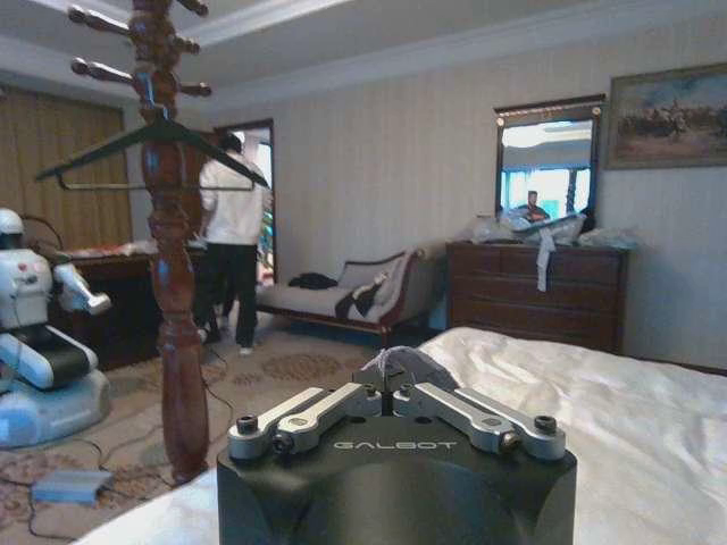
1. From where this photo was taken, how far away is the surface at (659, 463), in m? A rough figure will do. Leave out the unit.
0.8
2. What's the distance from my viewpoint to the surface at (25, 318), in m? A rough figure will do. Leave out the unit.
2.3
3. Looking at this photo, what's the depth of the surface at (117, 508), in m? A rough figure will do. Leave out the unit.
1.7
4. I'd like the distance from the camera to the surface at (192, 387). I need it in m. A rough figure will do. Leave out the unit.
0.9
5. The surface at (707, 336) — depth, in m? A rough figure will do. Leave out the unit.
2.9
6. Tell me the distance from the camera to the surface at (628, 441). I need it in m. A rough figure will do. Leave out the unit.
0.9
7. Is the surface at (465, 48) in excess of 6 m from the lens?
No.
